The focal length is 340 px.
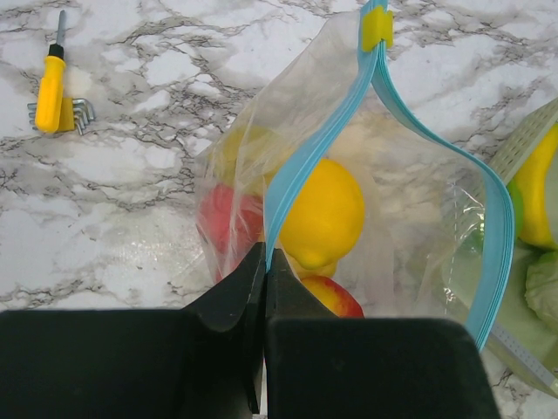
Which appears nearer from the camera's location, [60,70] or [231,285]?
[231,285]

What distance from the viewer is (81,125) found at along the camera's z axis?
0.35 m

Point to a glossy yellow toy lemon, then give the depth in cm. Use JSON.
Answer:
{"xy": [323, 214], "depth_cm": 22.6}

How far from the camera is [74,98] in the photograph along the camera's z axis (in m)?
0.35

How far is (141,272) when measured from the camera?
33.9 centimetres

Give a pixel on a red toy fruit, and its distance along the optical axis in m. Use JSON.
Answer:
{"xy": [330, 298], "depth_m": 0.241}

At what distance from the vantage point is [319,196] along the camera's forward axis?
229 mm

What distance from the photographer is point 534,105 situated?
44.0cm

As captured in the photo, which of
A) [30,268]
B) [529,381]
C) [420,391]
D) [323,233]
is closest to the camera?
[420,391]

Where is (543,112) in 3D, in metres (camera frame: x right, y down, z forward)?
(0.286, -0.111, 0.369)

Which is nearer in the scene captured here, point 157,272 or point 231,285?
point 231,285

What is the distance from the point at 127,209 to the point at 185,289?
10.1cm

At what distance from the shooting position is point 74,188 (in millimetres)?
342

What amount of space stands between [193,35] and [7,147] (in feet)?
0.75

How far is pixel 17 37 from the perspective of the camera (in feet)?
1.17

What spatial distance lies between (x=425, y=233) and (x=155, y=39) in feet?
1.23

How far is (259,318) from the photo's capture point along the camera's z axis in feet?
0.24

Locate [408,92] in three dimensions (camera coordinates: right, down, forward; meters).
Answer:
(0.156, -0.148, 0.415)

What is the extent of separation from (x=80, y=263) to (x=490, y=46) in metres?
0.56
